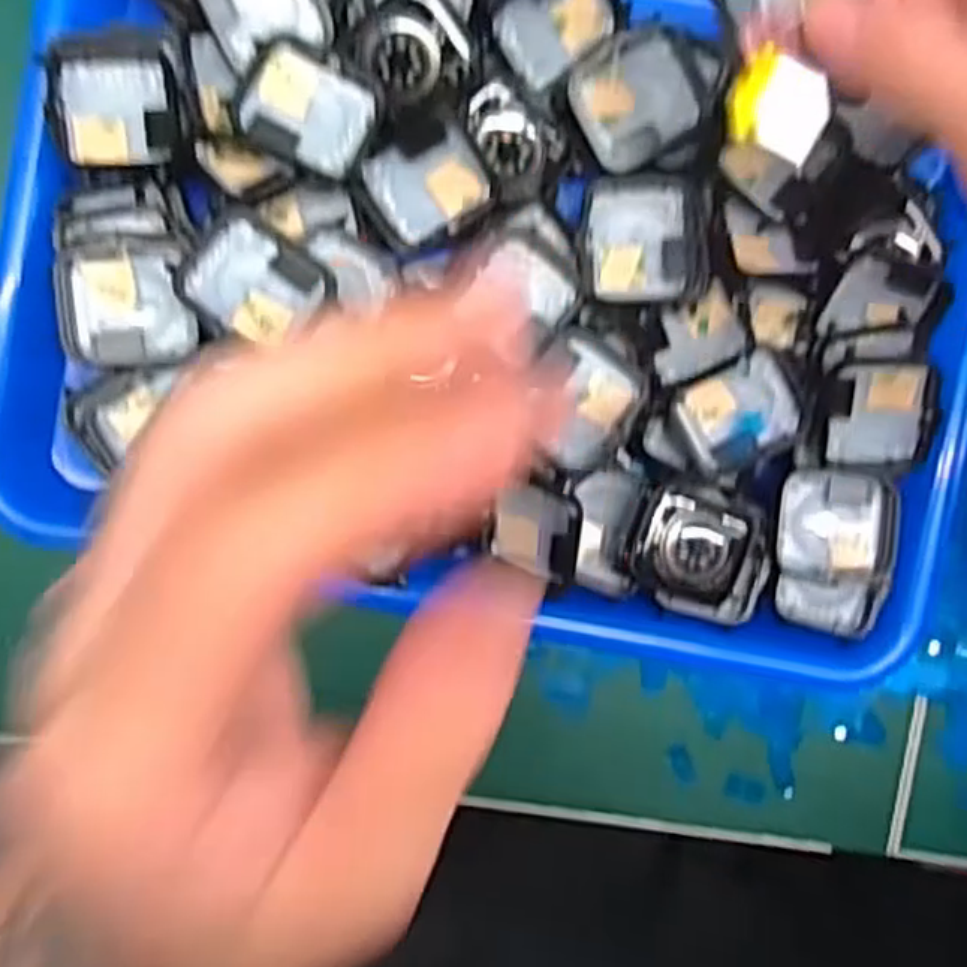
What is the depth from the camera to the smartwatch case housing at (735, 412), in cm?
34.2
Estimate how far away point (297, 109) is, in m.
0.30
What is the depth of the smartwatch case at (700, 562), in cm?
33.7
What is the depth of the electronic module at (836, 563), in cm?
34.5
